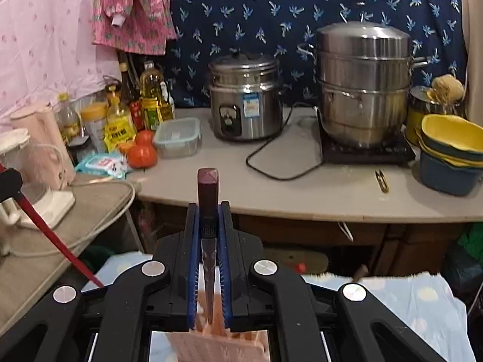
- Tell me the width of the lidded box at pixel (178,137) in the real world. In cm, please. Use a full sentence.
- From the image, the width of the lidded box at pixel (178,137) is estimated at 15.2 centimetres.
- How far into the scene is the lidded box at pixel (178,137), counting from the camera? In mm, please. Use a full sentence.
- From the lens, the lidded box at pixel (178,137) is about 889 millimetres away.
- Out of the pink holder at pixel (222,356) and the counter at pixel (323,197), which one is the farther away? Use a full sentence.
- When the pink holder at pixel (222,356) and the counter at pixel (323,197) are compared by camera distance, the farther is the counter.
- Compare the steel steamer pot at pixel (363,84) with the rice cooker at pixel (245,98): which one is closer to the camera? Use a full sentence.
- From the camera's viewpoint, the closer of the steel steamer pot at pixel (363,84) and the rice cooker at pixel (245,98) is the steel steamer pot.
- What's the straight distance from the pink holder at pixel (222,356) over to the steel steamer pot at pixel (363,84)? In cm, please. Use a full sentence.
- Taking depth into account, the pink holder at pixel (222,356) and the steel steamer pot at pixel (363,84) are 64.7 centimetres apart.
